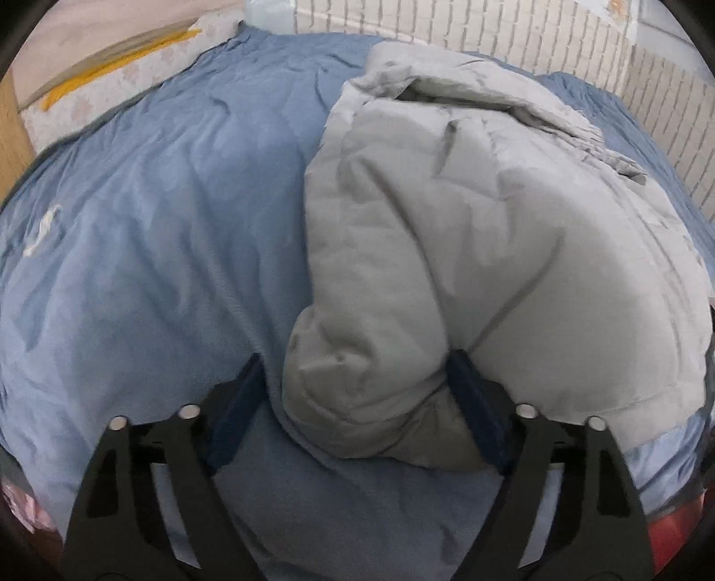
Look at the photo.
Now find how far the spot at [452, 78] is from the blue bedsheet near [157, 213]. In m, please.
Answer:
The distance is about 0.337 meters.
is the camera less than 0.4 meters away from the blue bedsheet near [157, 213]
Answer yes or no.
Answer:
yes
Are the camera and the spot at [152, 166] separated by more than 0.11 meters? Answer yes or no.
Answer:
yes
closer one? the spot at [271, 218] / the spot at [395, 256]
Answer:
Going with the spot at [395, 256].
